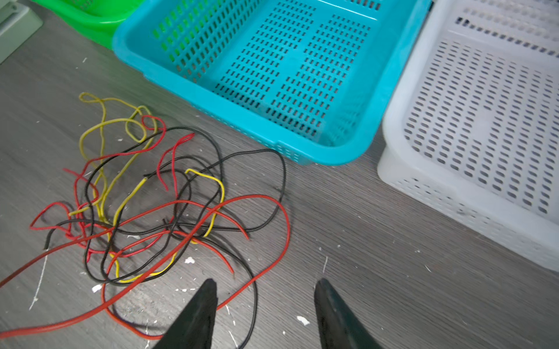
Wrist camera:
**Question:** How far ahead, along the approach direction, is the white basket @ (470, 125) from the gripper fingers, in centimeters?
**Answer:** 19.8 centimeters.

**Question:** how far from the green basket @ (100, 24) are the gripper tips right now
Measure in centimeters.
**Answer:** 30.0 centimeters.

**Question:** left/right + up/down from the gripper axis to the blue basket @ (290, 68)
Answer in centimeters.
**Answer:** Right: 2.9 centimeters and up: 9.2 centimeters.

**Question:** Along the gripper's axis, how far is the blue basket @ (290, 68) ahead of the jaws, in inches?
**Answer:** 10.6 inches.

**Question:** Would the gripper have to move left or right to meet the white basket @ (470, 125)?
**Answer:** Right.

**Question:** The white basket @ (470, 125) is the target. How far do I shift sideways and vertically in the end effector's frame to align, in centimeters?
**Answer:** Right: 26.4 centimeters and up: 2.9 centimeters.

